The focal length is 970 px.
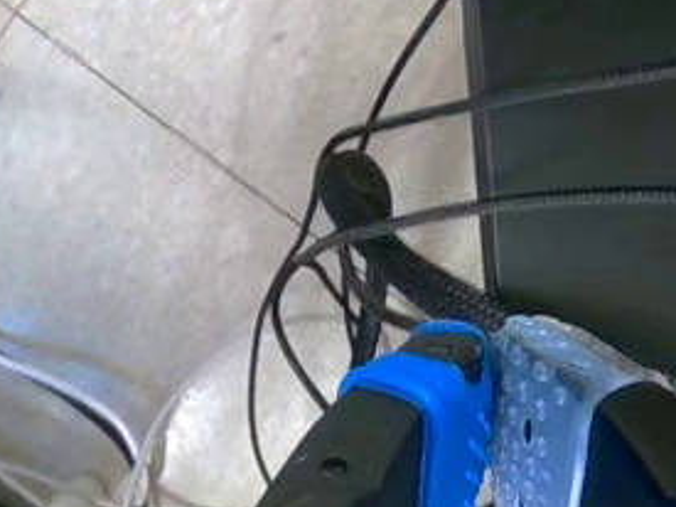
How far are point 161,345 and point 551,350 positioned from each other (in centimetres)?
72.4

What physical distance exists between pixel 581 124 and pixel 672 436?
0.21 m

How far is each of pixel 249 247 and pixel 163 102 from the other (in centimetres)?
13.3

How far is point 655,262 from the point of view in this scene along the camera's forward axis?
29.3cm

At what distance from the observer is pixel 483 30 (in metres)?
0.29

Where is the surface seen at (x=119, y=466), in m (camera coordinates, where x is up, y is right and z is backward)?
(-0.181, -0.184, -0.824)

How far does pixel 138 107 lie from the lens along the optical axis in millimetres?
792

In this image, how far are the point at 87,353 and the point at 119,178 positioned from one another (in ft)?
0.48

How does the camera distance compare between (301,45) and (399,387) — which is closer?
(399,387)

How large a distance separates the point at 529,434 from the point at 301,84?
693 mm

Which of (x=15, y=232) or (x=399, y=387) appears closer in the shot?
(x=399, y=387)

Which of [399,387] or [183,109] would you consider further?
[183,109]

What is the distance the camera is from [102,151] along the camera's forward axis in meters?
0.80

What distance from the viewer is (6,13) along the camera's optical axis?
78.7 centimetres

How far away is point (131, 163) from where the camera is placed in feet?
2.61

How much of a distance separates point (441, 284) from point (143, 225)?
1.756 feet

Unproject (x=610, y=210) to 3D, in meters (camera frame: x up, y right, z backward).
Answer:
(0.013, 0.084, -0.292)

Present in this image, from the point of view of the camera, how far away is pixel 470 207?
287mm

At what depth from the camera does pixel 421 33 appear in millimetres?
771

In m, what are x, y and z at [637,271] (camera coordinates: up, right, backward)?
(-0.006, 0.093, -0.294)

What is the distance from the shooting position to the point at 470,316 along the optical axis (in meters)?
0.29
